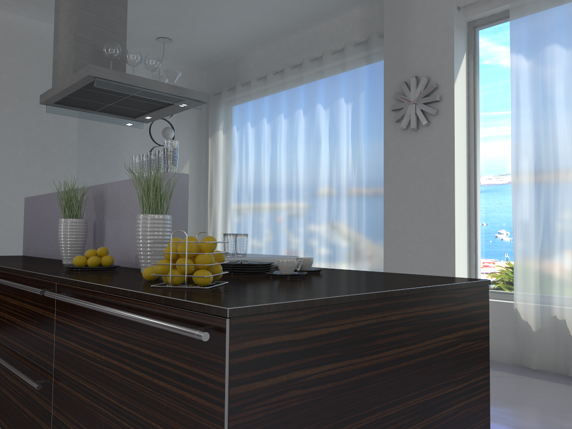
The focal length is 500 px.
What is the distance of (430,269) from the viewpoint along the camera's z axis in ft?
14.6

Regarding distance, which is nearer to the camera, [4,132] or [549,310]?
[549,310]

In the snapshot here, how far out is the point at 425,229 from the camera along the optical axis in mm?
4503

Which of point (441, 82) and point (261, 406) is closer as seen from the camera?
point (261, 406)

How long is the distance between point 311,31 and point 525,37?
2625 mm

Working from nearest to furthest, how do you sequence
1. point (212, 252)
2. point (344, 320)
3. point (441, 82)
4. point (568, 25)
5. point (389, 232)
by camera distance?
1. point (344, 320)
2. point (212, 252)
3. point (568, 25)
4. point (441, 82)
5. point (389, 232)

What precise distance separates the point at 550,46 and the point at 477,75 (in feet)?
2.30

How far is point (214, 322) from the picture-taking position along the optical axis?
1.12 metres

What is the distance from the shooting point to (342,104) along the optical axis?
5435 mm

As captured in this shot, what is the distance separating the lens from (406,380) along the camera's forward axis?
1546mm

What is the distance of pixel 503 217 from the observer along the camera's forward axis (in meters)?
4.27

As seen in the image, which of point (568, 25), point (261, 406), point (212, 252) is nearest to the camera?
point (261, 406)

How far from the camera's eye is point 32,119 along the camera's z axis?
16.4 feet

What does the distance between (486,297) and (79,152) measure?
551 cm

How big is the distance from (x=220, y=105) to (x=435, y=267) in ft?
13.4

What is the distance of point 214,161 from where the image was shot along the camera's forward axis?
23.3 ft

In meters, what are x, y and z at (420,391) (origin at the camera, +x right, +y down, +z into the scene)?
(0.43, 0.57, 1.60)

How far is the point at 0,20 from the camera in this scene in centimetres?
483

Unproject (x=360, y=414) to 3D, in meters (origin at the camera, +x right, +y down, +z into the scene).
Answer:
(0.21, 0.56, 1.39)

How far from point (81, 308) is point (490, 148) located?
3780mm

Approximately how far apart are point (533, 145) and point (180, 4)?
149 inches

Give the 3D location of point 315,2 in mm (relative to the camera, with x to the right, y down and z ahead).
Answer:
(310, -2242, 5239)

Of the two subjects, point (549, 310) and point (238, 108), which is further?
point (238, 108)
